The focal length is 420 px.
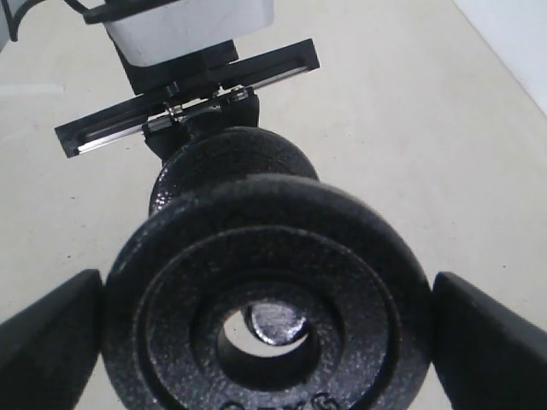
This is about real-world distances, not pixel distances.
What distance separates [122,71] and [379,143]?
339 millimetres

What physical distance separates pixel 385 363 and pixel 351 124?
0.43 meters

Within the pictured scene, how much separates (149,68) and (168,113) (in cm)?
2.6

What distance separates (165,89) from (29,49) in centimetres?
46.1

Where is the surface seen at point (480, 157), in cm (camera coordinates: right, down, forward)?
(23.4, -3.3, 47.7)

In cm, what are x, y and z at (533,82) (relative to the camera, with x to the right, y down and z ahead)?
(33.6, -13.5, 54.6)

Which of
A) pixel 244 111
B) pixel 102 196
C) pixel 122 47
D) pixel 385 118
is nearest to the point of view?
pixel 122 47

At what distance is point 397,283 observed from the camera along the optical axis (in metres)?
0.09

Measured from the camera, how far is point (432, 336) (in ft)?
0.32

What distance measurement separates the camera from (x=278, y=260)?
9.1cm

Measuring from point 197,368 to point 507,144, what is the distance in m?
0.52

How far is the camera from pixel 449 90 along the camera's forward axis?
561mm

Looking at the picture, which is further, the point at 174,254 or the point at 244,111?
the point at 244,111

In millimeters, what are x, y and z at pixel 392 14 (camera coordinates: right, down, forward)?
(199, -284, 700)

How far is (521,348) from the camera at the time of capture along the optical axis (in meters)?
0.07

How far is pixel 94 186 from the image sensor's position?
1.379ft

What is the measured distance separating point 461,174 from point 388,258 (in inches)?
16.08

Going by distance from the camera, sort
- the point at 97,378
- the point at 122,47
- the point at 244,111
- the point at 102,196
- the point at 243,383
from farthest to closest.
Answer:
the point at 102,196
the point at 97,378
the point at 244,111
the point at 122,47
the point at 243,383

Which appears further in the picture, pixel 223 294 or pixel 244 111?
pixel 244 111

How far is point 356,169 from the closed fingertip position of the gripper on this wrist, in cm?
35.3

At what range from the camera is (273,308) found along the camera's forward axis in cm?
9.8

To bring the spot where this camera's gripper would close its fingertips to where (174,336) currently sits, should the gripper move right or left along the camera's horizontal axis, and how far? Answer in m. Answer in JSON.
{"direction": "left", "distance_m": 0.021}

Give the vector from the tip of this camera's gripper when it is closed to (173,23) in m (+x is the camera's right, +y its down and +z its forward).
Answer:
(-0.040, -0.099, 0.053)

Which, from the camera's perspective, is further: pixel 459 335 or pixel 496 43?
pixel 496 43

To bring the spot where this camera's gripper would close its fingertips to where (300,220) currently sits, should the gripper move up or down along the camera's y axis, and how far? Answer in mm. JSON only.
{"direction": "up", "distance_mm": 25}

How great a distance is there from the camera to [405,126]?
50.8 centimetres

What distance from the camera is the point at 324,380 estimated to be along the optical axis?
0.221ft
